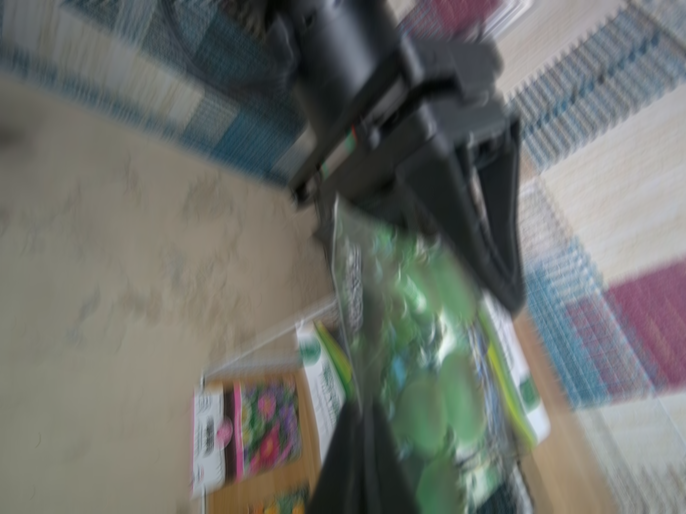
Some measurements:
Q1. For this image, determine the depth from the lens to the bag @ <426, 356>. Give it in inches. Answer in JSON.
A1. {"answer_in": 5.2}

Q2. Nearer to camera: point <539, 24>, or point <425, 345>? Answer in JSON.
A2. {"answer": "point <425, 345>"}

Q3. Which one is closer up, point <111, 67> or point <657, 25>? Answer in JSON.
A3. {"answer": "point <657, 25>"}

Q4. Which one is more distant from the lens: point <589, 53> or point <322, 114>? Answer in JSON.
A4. {"answer": "point <589, 53>"}

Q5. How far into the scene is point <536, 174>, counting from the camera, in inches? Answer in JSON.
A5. {"answer_in": 18.9}

